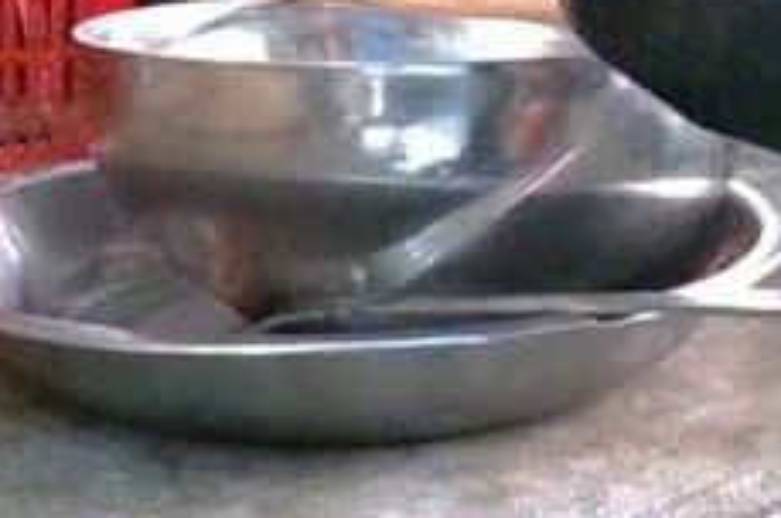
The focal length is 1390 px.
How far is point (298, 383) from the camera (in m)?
0.229
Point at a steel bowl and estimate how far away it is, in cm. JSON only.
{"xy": [291, 138], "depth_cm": 24.8}
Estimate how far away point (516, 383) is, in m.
0.240
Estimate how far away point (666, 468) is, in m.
0.243
